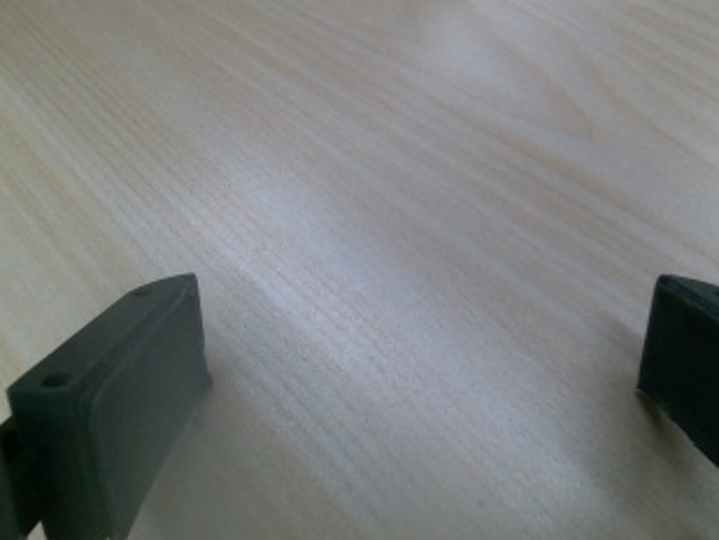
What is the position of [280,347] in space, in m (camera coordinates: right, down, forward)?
(-0.020, 0.020, 0.132)

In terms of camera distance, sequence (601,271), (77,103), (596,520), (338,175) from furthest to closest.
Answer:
(77,103) > (338,175) > (601,271) > (596,520)

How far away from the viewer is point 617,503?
0.354 feet

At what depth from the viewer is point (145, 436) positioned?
76 mm

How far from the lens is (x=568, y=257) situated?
13.8 centimetres

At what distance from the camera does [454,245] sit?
143mm

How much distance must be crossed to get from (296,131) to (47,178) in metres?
0.08

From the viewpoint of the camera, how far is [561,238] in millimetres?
141

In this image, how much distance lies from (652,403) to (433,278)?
0.200ft

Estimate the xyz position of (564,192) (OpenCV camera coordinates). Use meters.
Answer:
(0.061, -0.023, 0.149)

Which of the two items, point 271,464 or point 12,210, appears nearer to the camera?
point 271,464

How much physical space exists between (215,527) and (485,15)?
193mm

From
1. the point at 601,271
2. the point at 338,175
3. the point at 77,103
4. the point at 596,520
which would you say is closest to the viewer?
the point at 596,520

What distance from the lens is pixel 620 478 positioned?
0.11 metres

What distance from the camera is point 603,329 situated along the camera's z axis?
0.13 metres

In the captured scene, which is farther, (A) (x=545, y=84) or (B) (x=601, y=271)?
(A) (x=545, y=84)

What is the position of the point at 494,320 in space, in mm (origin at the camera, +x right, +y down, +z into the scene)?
(35, 13, 131)

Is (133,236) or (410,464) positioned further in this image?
(133,236)

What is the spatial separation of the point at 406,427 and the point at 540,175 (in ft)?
0.28

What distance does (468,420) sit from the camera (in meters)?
0.12

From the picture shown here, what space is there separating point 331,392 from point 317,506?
2.6 cm

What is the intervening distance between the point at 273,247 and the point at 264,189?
0.02 meters

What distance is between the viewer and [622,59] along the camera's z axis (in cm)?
17.6
